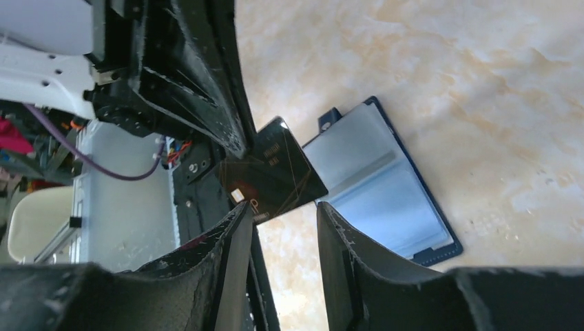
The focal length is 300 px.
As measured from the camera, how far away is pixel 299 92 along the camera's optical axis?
1.171ft

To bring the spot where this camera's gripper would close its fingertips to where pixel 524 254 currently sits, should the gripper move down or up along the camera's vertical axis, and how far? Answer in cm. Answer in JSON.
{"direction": "down", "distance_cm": 3.8}

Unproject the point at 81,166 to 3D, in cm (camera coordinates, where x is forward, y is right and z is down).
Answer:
(78.5, -56.1, -0.3)

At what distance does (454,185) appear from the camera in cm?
23.2

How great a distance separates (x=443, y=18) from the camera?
26.4cm

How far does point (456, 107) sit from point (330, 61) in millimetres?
149

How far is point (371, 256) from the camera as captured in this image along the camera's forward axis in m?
0.082

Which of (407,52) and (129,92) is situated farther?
(129,92)

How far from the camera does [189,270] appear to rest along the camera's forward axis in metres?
0.068

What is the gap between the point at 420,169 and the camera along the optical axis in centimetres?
25.1

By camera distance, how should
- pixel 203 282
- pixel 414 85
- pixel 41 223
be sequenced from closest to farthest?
pixel 203 282 < pixel 414 85 < pixel 41 223

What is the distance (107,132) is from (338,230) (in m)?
0.816

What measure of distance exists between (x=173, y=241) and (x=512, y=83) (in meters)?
0.457

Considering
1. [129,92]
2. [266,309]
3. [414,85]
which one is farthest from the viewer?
[129,92]

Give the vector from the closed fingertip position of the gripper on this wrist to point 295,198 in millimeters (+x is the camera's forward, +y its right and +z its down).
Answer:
(31, 6, -2)

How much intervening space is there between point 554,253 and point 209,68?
241mm

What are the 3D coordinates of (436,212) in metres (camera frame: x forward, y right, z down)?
(0.229, 0.112, 0.034)

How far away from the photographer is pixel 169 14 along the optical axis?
162mm

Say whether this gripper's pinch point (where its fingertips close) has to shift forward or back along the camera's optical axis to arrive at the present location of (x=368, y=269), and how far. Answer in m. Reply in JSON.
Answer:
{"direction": "back", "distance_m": 0.079}

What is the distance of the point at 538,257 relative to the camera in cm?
19.2

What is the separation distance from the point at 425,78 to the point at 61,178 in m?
3.956

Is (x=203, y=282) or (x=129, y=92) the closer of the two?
(x=203, y=282)

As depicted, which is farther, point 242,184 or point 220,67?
point 242,184

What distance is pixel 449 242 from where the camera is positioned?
0.222m

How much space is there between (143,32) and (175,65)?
0.025 m

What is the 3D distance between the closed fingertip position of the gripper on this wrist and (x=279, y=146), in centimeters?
4.3

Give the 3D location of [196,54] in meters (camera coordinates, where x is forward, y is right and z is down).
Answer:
(0.161, -0.052, -0.061)
